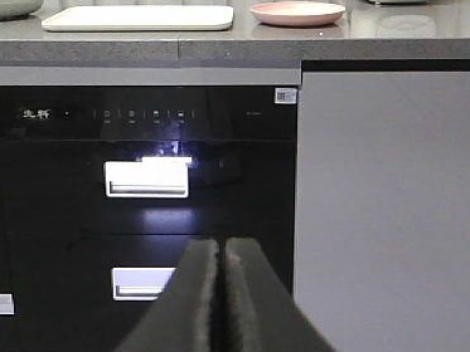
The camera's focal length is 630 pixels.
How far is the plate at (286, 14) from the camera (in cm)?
123.2
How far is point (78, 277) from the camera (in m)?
1.316
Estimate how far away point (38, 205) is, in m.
1.262
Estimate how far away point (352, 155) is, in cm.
119.6
